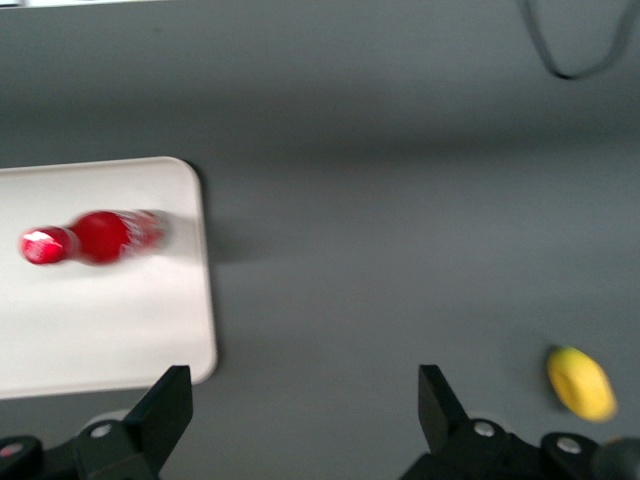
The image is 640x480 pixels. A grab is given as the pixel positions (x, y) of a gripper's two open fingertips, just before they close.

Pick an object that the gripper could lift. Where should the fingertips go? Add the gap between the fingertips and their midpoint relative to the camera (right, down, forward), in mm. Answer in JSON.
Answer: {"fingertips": [[71, 211], [82, 274]], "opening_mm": 49, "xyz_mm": [-191, 2, 296]}

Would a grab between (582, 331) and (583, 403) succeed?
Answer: No

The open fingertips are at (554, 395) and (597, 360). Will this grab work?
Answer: Yes

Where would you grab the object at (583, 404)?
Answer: [[576, 416], [577, 344]]

